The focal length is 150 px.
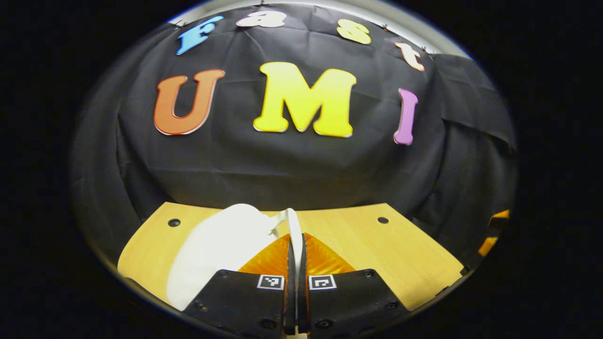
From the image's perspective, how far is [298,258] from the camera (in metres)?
0.093

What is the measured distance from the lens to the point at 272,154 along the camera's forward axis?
0.476 m

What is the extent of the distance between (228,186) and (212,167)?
0.095 meters

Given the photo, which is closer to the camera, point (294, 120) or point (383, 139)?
point (294, 120)

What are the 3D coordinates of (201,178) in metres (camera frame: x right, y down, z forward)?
(-0.349, 0.029, 0.446)

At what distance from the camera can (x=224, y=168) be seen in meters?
0.456

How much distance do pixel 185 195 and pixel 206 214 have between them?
124 mm

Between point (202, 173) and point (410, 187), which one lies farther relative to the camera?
point (410, 187)

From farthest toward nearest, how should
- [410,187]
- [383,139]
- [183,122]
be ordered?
1. [410,187]
2. [383,139]
3. [183,122]

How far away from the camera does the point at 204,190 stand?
0.462m

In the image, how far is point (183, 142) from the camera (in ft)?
1.280

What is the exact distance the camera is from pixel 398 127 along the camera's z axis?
527mm

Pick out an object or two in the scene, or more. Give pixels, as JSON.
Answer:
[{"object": "thin white lid handle", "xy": [293, 230]}]

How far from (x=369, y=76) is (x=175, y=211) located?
0.986m

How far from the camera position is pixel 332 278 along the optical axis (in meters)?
0.060

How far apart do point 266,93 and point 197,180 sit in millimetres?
410

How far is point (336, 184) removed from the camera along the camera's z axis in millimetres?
566

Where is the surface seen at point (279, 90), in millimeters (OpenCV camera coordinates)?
(-68, -294, 408)
